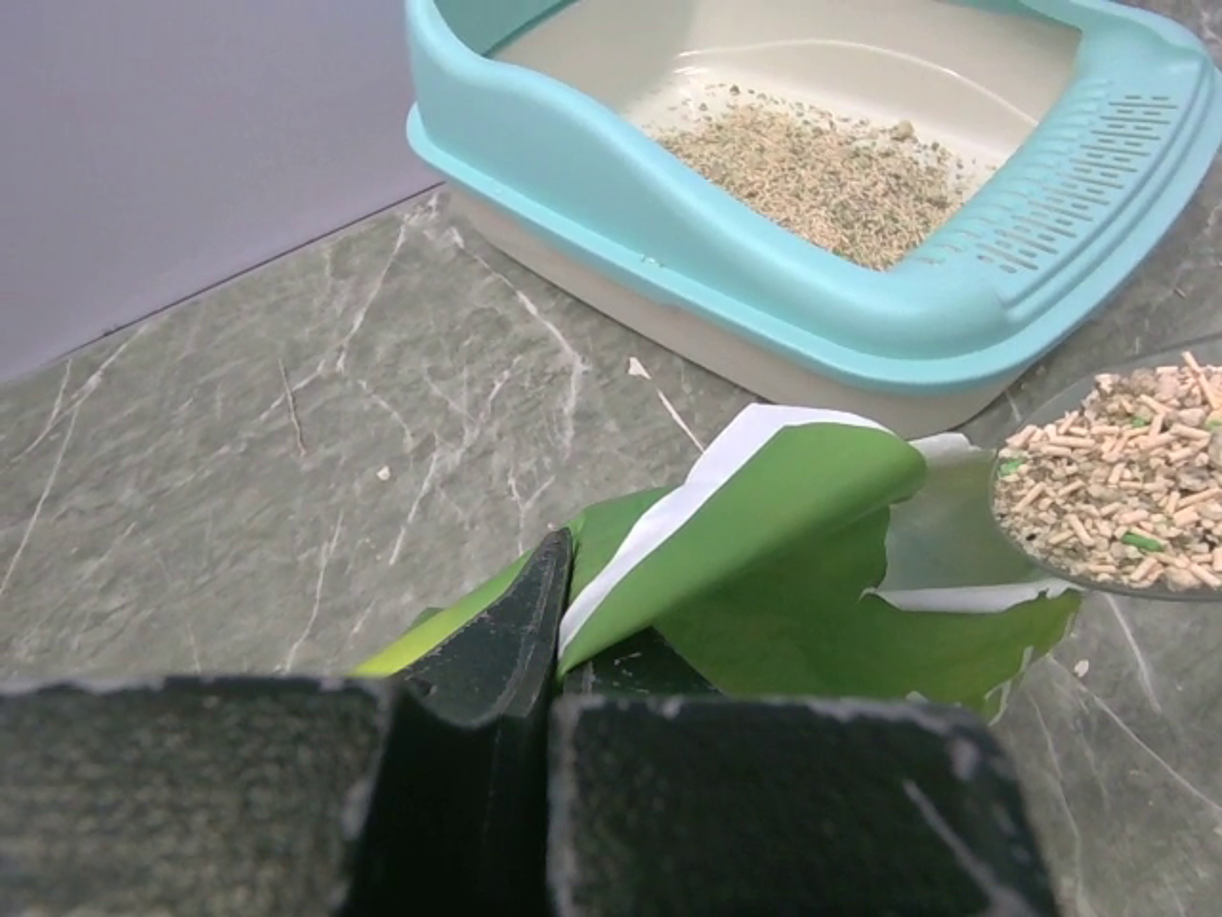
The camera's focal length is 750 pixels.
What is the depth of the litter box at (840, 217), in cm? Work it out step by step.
True size ~ 42.0 cm
Endpoints: (470, 217), (1175, 217)
Size in pixels = 1175 - 470 = 705 px
Distance = focal length * true size / size in pixels = 750 * 42.0 / 705 = 44.7 cm
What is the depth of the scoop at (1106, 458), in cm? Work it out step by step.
True size ~ 4.9 cm
Endpoints: (1106, 369), (1106, 591)
Size in pixels = 591 - 369 = 222 px
Distance = focal length * true size / size in pixels = 750 * 4.9 / 222 = 16.6 cm
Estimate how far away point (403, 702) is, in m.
0.038
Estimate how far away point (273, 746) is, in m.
0.032
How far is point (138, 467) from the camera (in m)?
0.528
